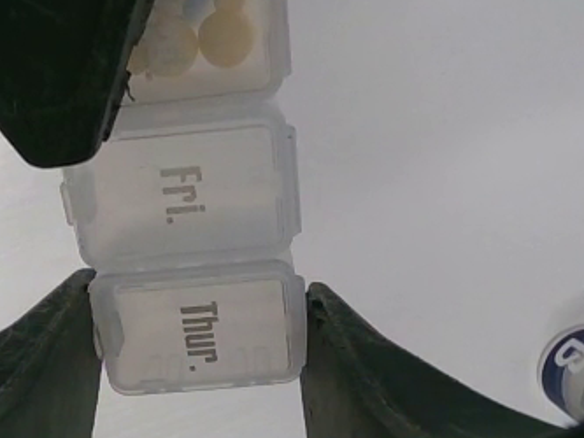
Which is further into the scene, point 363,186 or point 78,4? Of point 363,186 and point 78,4, the more remote from the camera is point 363,186.
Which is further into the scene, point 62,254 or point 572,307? Of point 62,254 and point 572,307, the more remote from the camera is point 572,307.
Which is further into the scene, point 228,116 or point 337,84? Of point 228,116 and point 337,84, the more remote from the camera is point 337,84.
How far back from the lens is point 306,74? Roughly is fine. Point 306,74 lies at roughly 33 cm from the camera.
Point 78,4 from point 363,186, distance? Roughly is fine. The direct distance between point 78,4 and point 363,186 works out to 28 cm.
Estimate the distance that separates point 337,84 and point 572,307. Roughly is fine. The actual distance between point 337,84 and point 572,307 is close to 19 cm.
